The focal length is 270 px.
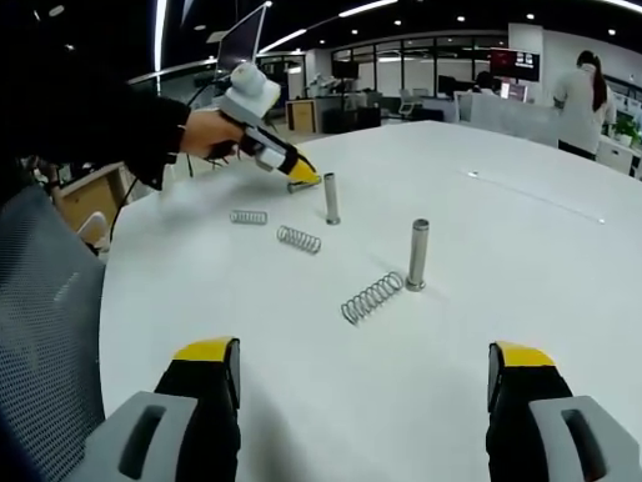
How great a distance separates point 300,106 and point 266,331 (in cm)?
535.8

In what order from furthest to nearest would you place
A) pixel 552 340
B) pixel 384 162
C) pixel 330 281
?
pixel 384 162, pixel 330 281, pixel 552 340

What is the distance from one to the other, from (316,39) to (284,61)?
97.2 centimetres

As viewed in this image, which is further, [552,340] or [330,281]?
[330,281]

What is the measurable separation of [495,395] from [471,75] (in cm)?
633.7

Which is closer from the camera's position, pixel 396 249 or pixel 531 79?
pixel 396 249

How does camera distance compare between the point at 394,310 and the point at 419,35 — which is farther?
the point at 419,35

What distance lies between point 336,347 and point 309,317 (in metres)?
0.034

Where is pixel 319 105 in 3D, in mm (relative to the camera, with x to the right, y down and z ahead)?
(-101, -2561, 4569)

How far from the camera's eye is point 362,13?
389.5cm

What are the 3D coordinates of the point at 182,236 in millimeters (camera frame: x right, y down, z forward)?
(-188, -4, 324)

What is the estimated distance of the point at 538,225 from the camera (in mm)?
247

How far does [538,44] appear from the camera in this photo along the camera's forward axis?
266.6 centimetres

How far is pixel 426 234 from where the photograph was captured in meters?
0.175

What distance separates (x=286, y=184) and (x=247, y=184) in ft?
0.271

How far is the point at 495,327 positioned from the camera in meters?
0.150

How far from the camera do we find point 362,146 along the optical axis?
0.632 m

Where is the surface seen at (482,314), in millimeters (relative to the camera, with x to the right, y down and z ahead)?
(117, 56, 164)

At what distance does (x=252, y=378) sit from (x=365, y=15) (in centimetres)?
641.7

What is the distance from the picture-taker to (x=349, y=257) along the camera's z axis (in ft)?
0.808

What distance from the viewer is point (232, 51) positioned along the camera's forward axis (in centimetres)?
56.6

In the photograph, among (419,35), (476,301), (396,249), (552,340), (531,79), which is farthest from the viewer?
(419,35)

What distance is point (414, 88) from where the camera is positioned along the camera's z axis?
5080mm
